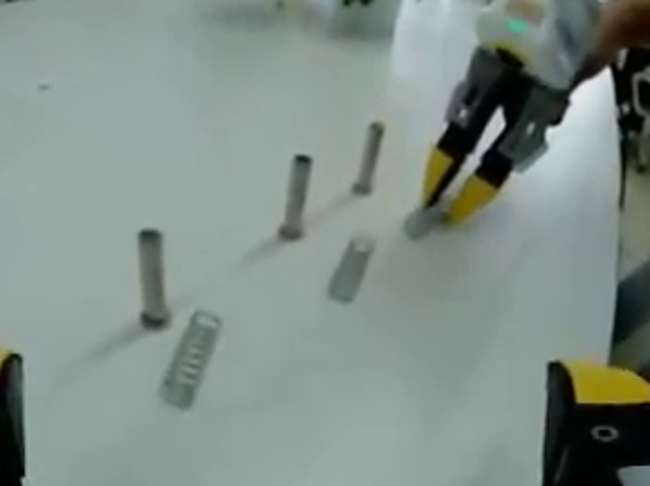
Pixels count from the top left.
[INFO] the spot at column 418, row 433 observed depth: 213mm
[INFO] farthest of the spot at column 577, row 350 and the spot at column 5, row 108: the spot at column 5, row 108
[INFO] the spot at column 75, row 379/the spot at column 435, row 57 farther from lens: the spot at column 435, row 57
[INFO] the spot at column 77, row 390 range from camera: 196mm
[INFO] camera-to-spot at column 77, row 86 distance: 471mm
